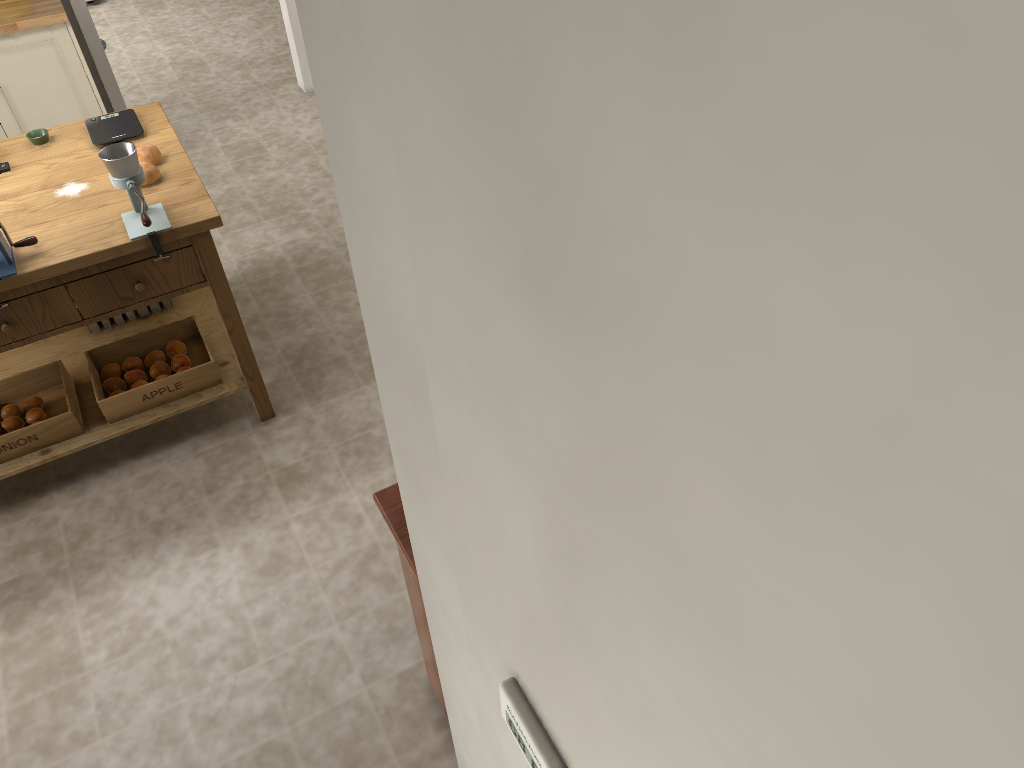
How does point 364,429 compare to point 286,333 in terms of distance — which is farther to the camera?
point 286,333

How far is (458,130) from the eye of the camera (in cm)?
37.4

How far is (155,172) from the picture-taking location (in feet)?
8.217

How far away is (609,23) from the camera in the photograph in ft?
0.784

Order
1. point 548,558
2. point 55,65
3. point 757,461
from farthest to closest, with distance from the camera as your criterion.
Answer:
point 55,65 > point 548,558 > point 757,461

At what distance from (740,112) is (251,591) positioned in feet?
8.399

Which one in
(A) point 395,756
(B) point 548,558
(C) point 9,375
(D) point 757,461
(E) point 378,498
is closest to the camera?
(D) point 757,461

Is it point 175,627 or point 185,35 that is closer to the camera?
point 175,627

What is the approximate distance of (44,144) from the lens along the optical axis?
107.26 inches

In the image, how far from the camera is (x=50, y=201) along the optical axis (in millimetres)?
2458

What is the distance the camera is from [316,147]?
4.521 m

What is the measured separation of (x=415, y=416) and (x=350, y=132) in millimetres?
256

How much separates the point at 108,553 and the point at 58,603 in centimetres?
20.4

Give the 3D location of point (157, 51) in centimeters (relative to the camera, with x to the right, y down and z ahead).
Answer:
(-249.9, -234.4, 557.6)

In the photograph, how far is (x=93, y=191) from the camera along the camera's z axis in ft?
8.179

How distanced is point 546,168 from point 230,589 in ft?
8.149

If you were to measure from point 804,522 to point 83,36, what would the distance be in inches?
198.53

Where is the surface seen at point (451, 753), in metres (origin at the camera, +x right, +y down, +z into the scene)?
(-0.163, 0.994, 2.127)

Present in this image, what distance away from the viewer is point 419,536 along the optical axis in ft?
3.051

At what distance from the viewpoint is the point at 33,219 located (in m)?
2.388

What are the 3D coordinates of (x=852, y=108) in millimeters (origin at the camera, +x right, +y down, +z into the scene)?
(74, -60, 173)

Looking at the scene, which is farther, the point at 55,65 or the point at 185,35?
the point at 185,35

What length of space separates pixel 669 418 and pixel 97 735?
244.3cm
